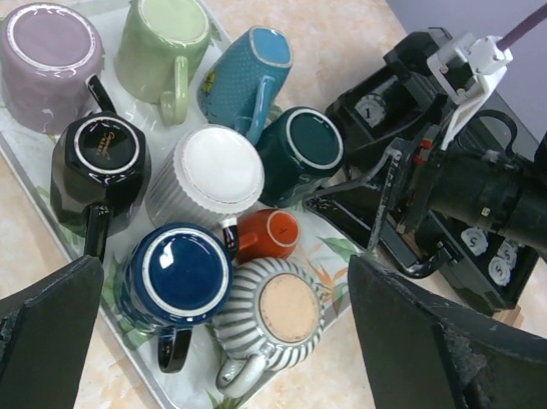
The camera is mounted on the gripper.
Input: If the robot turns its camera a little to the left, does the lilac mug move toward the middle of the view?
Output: yes
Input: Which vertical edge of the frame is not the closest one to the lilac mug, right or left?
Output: right
